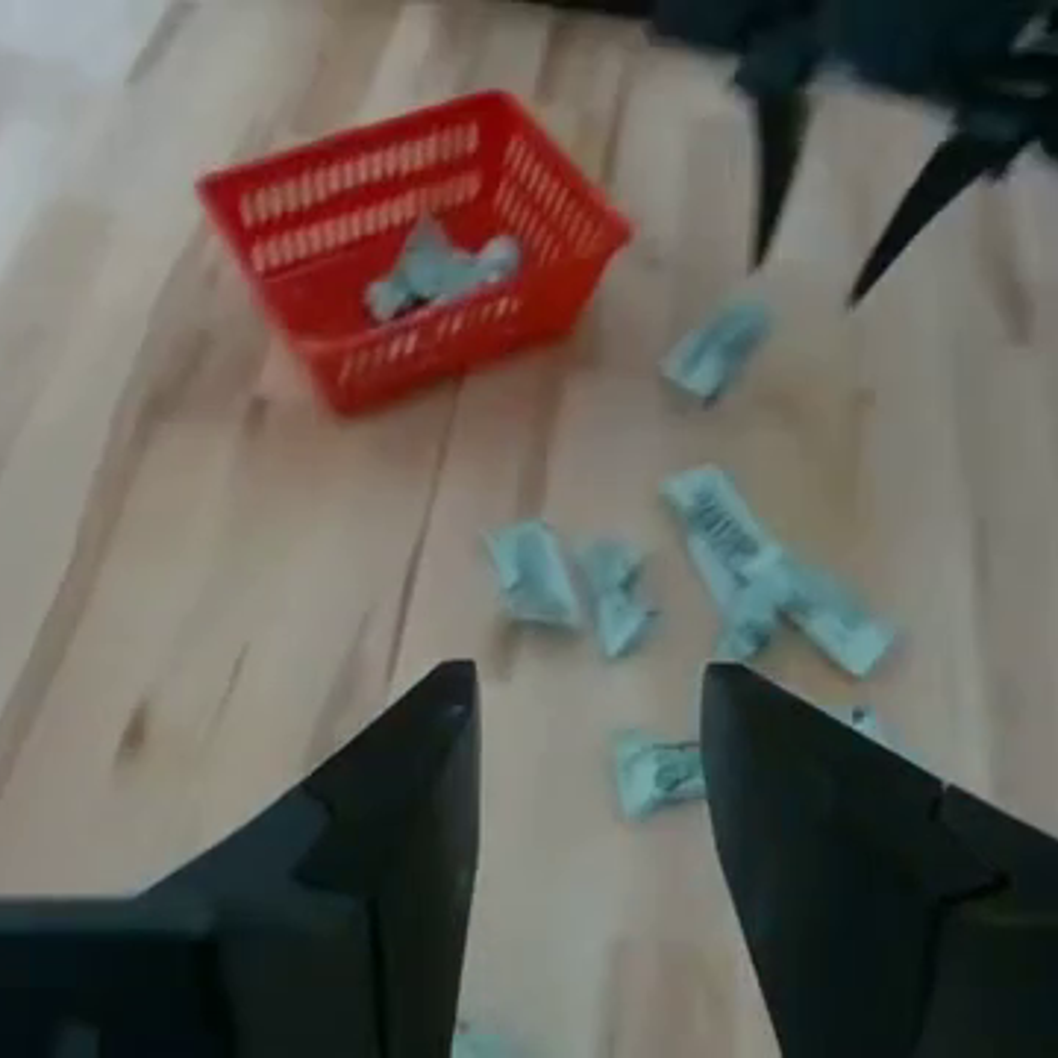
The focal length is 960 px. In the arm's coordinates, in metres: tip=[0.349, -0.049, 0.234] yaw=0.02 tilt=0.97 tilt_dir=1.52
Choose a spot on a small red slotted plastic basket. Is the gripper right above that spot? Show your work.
Small red slotted plastic basket: at (312, 210)
Where the gripper would land: (465, 1016)
Offset right in the picture: about -0.082 m
Offset up in the picture: about 0.320 m
Picture right, in the arm's axes = (cos(yaw), sin(yaw)) = (cos(0.02), sin(0.02)) = (1.000, 0.020)
Picture up, in the arm's axes = (-sin(yaw), cos(yaw)) = (-0.020, 1.000)
Move = offset right * picture right + offset up * picture up = -0.082 * (1.000, 0.020) + 0.320 * (-0.020, 1.000) = (-0.088, 0.318) m
New position = tip + move = (0.349, -0.049) + (-0.088, 0.318) = (0.261, 0.269) m
Length of the move = sqrt((-0.088)^2 + 0.318^2) = 0.330 m
Lined up (within 0.02 m)? 0.330 >= 0.02, so no
